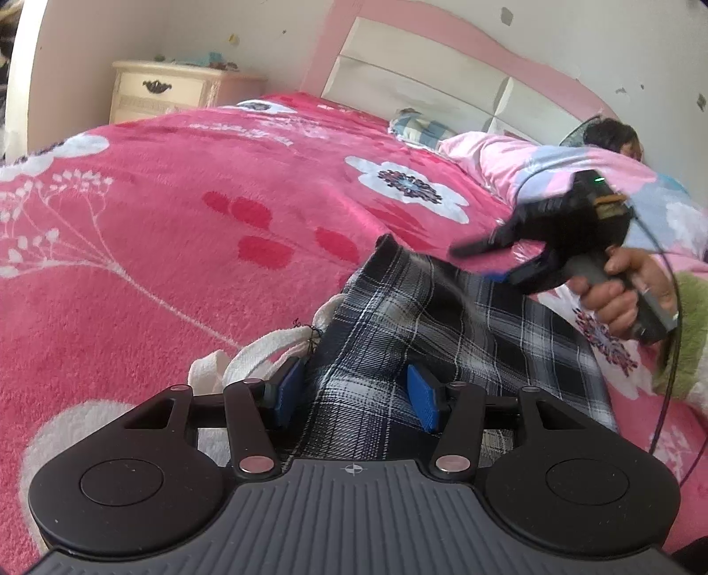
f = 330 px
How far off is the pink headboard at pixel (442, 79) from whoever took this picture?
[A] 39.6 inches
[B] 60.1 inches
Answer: A
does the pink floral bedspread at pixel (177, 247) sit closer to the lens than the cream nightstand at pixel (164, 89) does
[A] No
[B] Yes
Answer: B
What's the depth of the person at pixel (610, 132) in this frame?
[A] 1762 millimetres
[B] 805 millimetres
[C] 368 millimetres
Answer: B
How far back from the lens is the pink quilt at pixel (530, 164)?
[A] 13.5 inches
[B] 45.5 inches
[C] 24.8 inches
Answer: C
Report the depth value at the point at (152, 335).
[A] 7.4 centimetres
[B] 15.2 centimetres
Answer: B
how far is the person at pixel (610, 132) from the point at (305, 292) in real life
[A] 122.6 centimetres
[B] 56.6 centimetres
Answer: A
